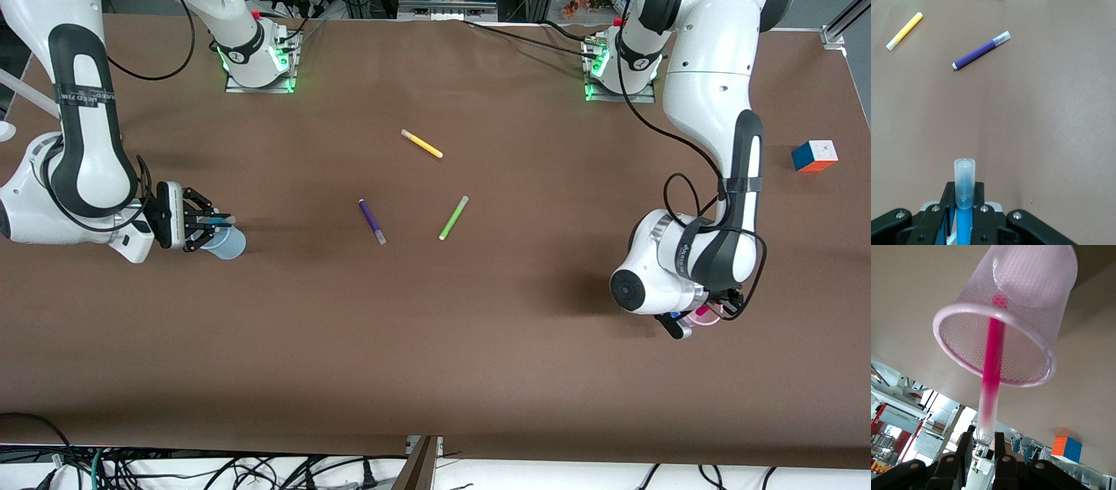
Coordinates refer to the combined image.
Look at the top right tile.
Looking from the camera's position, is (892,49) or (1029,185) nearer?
(1029,185)

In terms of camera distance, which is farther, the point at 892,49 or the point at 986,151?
the point at 892,49

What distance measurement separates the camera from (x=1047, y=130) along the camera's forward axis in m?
0.309

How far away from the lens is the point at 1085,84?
1.061ft

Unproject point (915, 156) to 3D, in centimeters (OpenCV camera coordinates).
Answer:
(-14.2, 6.2, 34.9)

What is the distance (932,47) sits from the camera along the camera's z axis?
0.461 metres

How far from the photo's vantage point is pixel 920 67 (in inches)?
17.45

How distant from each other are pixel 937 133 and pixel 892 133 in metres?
0.105

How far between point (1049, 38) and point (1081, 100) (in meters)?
0.143

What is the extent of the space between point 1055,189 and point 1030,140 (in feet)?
0.257

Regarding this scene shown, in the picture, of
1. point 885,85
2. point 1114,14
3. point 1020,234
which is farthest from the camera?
point 885,85

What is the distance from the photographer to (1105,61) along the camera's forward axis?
1.088ft

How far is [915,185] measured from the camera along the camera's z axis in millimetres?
326

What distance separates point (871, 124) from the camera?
411 mm

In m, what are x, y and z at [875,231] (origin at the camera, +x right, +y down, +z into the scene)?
(-0.058, 0.054, 0.093)

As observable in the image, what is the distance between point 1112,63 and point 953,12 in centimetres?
38.7

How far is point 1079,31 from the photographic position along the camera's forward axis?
368 millimetres
